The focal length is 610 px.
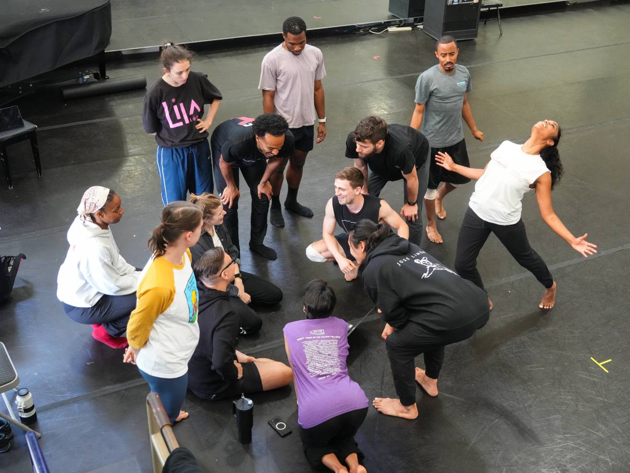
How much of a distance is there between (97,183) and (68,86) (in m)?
2.11

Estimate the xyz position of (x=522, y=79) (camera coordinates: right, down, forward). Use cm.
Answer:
(266, -202, 787)

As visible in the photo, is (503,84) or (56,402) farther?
(503,84)

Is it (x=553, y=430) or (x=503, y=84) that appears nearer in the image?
(x=553, y=430)

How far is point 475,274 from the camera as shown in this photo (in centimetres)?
403

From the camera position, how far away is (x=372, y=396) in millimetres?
3564

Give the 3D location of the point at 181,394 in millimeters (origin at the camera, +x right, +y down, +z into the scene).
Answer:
(-649, 766, 2967)

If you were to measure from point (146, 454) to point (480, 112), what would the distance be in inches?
210

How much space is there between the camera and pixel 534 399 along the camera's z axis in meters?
3.55

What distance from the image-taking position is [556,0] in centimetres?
1044

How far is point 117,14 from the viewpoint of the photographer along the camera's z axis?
9.40 m

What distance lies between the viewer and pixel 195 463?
205 cm

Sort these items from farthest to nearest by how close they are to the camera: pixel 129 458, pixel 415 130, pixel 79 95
pixel 79 95
pixel 415 130
pixel 129 458

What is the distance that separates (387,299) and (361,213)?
102 centimetres

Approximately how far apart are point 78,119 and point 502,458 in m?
5.47

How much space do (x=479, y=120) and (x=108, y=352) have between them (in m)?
4.75

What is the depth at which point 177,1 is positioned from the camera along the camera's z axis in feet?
32.7

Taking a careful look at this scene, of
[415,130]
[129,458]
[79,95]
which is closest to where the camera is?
[129,458]

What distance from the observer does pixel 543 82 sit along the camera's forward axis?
7788 mm

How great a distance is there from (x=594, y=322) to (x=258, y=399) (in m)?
2.30

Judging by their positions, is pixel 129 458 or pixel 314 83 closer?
pixel 129 458

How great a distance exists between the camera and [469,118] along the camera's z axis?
475cm

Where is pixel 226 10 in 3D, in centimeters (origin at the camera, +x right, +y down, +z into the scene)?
(-139, -354, 960)
